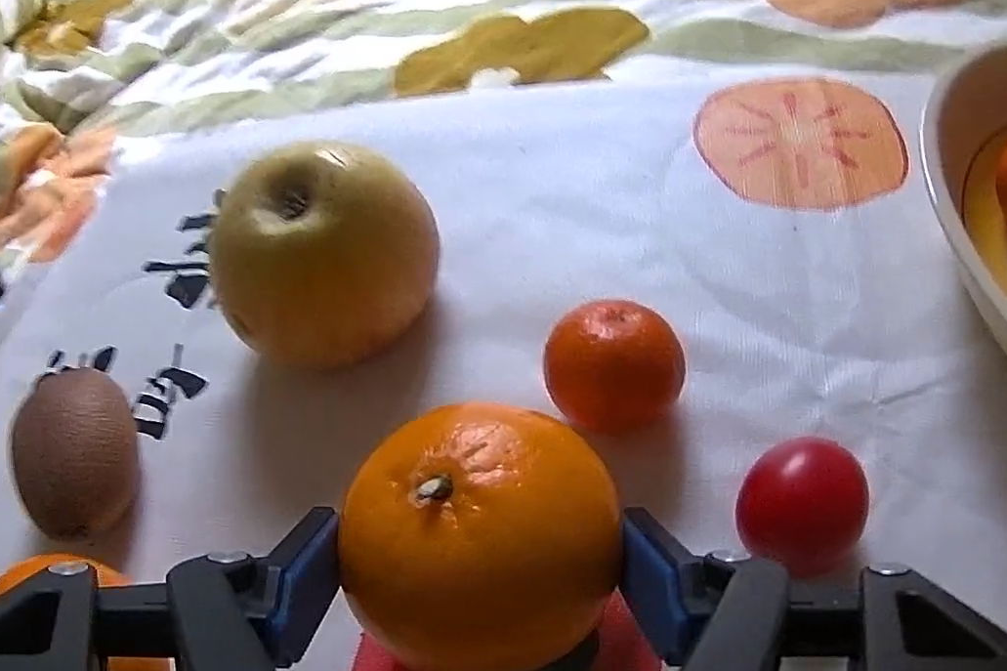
Operator: Sorting the yellow apple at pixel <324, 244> and the red cherry tomato at pixel <802, 505> by pixel row counted from the top, largest first, which ends up first in the list: the yellow apple or the red cherry tomato at pixel <802, 505>?
Robot: the red cherry tomato
Operator: In the camera image, which way should you move to go from the red cherry tomato at pixel <802, 505> toward the yellow apple, left or right?
Robot: left
Operator: If the yellow apple were slid straight up to the top edge of the photo, would it still be in the left half?
Robot: yes
Operator: Viewed upside down, would the yellow apple look lower in the photo than the red cherry tomato at pixel <802, 505>?
Robot: yes
